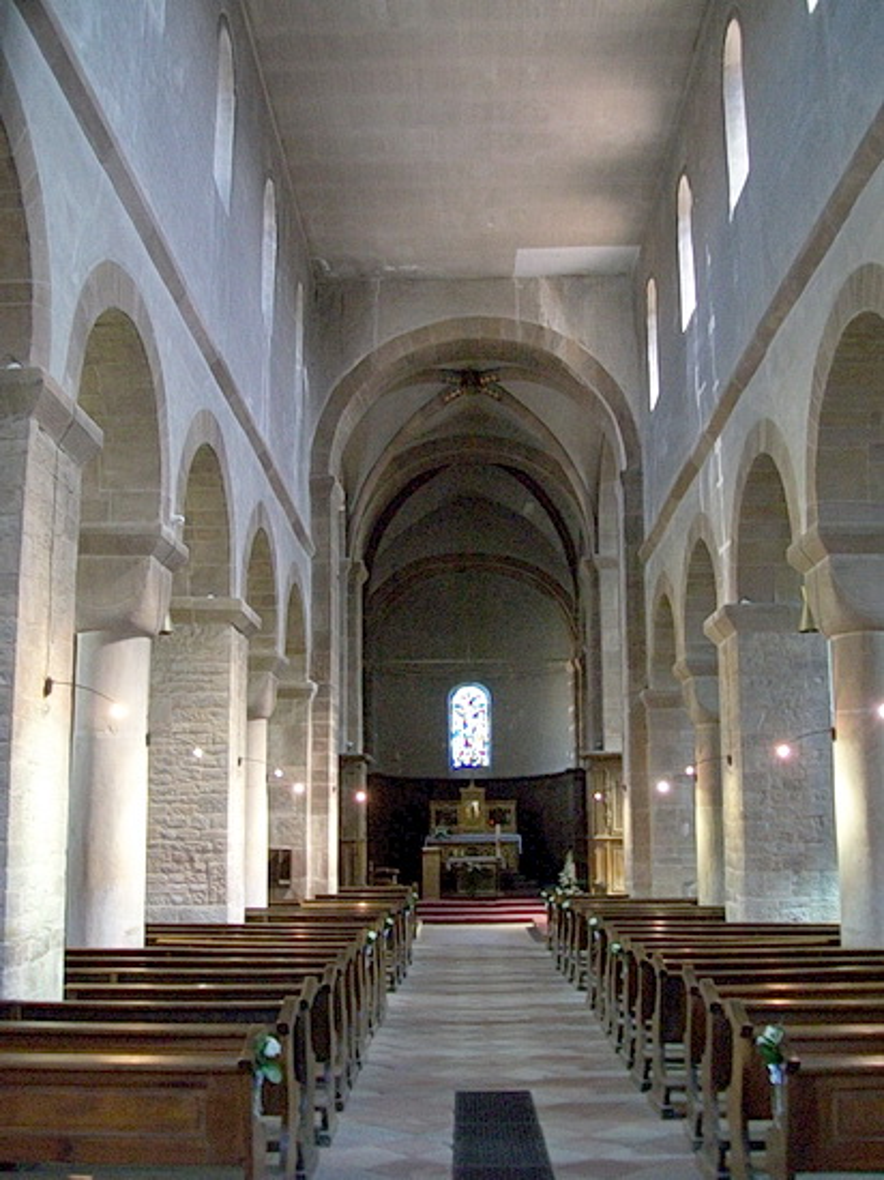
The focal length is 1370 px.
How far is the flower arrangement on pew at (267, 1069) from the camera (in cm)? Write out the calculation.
Opposite edges: (265, 1033), (265, 1113)
Real size ~ 34.9 cm
Size in the image = 1113 - 1033 = 80 px
Distance = focal length * real size / size in the image = 1370 * 34.9 / 80 = 597.7 cm
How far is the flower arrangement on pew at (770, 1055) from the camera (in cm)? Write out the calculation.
Opposite edges: (771, 1024), (771, 1086)
Real size ~ 26.9 cm
Size in the image = 1086 - 1024 = 62 px
Distance = focal length * real size / size in the image = 1370 * 26.9 / 62 = 594.4 cm
